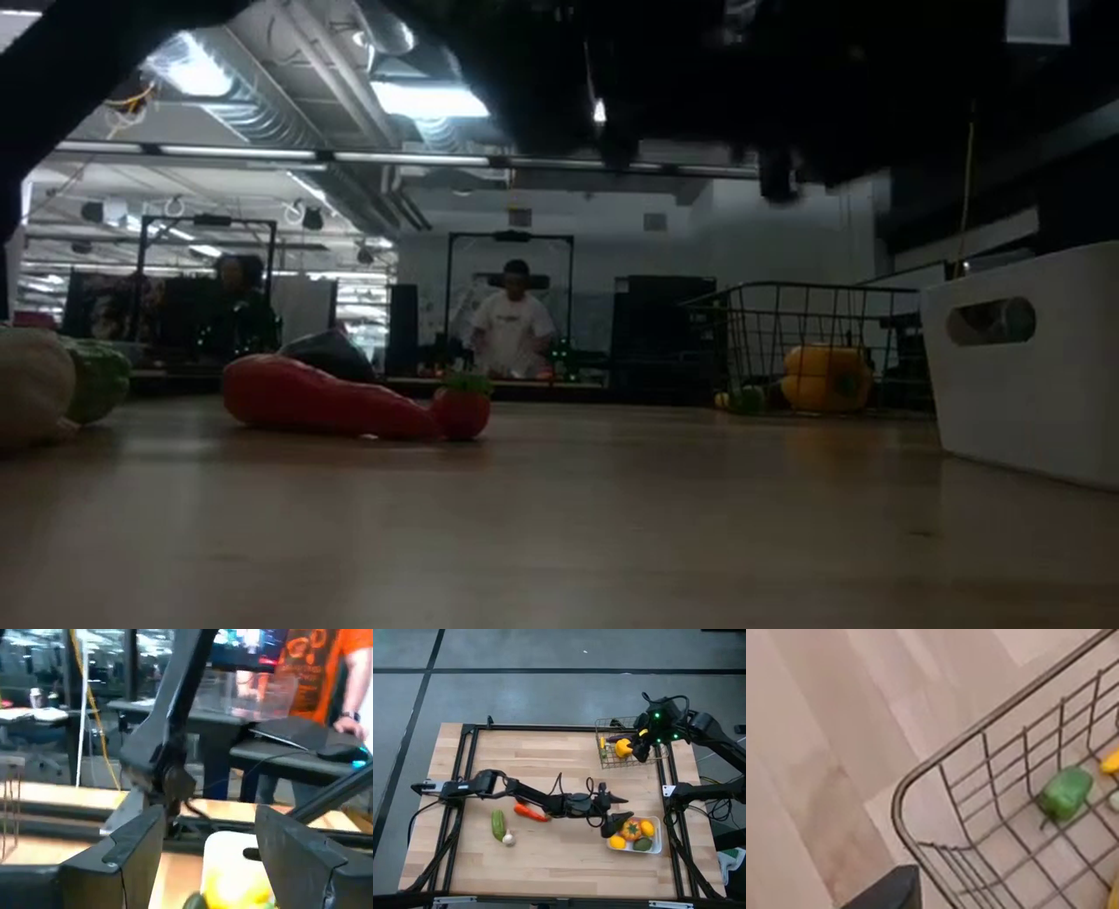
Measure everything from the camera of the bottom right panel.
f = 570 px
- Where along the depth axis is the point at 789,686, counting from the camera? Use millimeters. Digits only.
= 423
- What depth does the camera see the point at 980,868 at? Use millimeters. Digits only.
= 370
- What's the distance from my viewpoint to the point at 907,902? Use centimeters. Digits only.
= 8.7
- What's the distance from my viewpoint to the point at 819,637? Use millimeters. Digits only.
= 434
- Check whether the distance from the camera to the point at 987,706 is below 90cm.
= yes
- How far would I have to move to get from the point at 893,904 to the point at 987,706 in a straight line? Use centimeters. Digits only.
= 32.9
